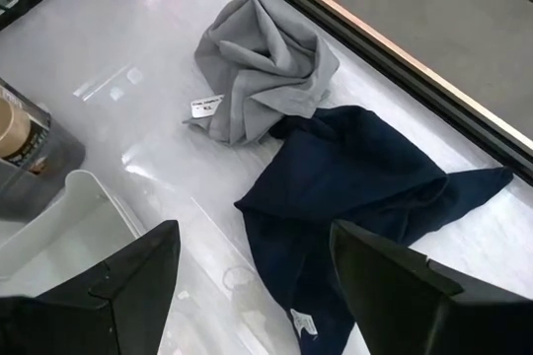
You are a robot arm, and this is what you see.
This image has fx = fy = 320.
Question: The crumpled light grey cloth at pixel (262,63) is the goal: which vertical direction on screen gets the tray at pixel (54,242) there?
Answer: Up

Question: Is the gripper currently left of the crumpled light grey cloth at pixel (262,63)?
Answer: Yes

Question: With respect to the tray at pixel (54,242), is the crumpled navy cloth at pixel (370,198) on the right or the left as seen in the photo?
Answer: Right

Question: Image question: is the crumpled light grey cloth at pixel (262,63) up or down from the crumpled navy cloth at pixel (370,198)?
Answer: Up

